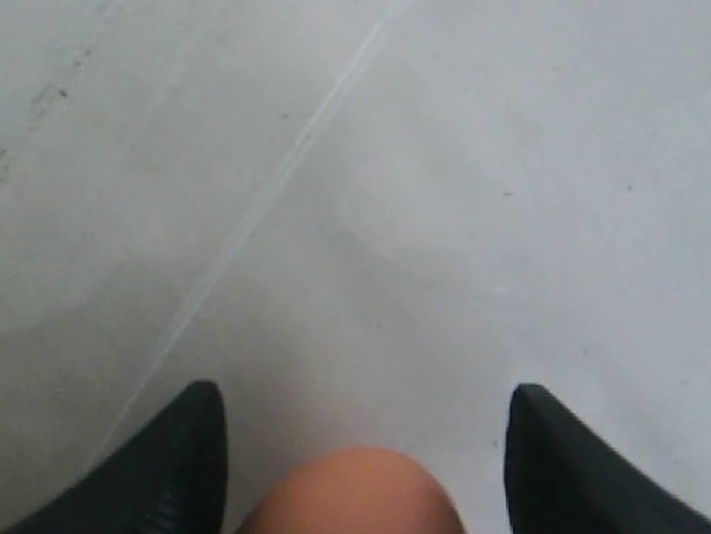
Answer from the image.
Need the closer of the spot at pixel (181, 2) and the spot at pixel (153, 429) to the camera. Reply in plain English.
The spot at pixel (153, 429) is closer.
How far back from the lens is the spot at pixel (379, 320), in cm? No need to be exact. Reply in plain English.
Maybe 13 centimetres.
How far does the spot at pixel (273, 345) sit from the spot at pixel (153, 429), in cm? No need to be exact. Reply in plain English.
Just about 3 centimetres.
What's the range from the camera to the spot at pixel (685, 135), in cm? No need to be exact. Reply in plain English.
Around 14 centimetres.
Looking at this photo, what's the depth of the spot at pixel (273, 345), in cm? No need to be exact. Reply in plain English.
Maybe 13 centimetres.
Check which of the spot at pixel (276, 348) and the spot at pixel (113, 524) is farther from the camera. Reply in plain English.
The spot at pixel (276, 348) is deeper.
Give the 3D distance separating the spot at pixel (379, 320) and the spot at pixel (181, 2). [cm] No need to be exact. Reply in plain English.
Best guess: 7 centimetres.
